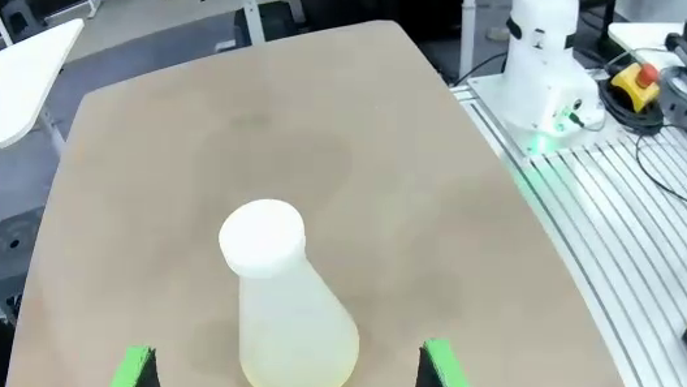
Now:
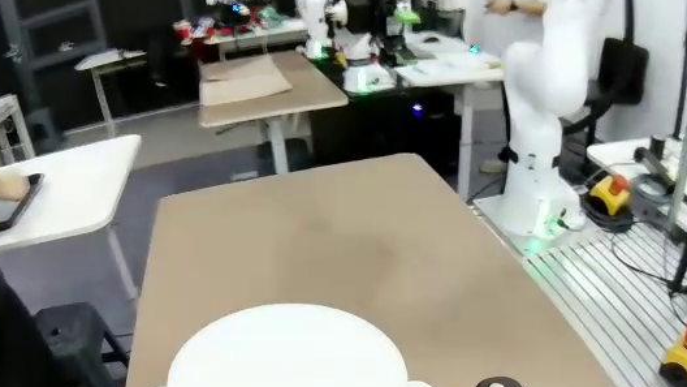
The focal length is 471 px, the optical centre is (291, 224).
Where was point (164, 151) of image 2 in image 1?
[143, 25]
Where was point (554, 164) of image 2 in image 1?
[568, 44]
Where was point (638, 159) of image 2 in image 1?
[670, 47]
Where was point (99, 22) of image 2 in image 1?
out of view
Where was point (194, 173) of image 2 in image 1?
[177, 45]
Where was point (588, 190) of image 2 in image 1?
[610, 78]
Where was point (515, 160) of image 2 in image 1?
[519, 36]
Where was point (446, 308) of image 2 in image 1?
[406, 246]
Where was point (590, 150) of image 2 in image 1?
[611, 28]
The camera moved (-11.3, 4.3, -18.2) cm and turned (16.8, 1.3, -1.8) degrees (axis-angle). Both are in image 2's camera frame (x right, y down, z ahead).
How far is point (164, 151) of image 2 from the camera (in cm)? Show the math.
Same point in image 1: (143, 25)
Lens distortion: too large to triangulate
Depth ≈ 374.2 cm
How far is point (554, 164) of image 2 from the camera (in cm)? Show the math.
Same point in image 1: (568, 44)
Lens distortion: too large to triangulate
Depth ≈ 85.3 cm
